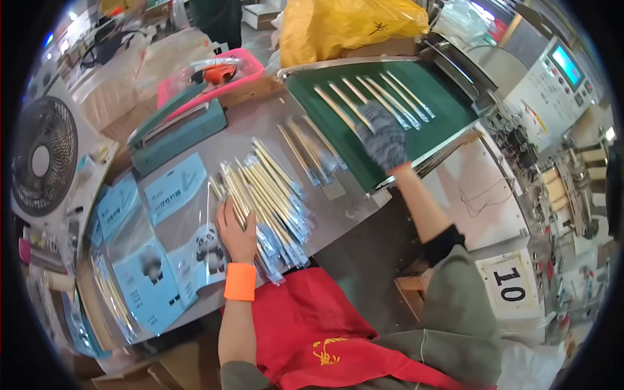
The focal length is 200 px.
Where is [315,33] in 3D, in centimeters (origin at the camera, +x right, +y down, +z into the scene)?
(-0.7, -45.7, 45.2)

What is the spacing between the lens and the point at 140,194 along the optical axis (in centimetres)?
38.5

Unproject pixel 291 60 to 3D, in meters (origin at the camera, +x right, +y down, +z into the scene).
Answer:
(-0.092, -0.446, 0.579)

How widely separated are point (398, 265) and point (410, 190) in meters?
0.782

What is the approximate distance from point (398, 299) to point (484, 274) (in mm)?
462

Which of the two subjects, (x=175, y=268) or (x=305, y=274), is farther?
(x=305, y=274)

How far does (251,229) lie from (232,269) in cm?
8.9

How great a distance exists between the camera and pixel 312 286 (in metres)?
0.440

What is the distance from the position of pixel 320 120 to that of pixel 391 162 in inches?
8.25

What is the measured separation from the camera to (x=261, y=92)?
573 millimetres

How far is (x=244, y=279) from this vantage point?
1.061ft

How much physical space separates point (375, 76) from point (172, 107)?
1.914 feet

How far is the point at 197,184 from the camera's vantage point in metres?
0.426

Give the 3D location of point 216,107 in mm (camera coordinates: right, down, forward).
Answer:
(-271, -221, 453)

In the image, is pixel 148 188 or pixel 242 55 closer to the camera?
pixel 148 188

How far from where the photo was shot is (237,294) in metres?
0.306

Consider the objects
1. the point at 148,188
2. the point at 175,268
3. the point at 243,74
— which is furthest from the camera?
the point at 243,74

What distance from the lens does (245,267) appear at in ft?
1.083

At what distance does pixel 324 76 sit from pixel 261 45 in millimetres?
1618

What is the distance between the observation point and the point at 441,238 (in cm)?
93.6

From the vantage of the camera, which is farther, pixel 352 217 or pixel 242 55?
pixel 242 55

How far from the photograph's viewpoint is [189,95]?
36.1 cm

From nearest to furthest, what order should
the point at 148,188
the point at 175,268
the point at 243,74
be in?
the point at 175,268 < the point at 148,188 < the point at 243,74
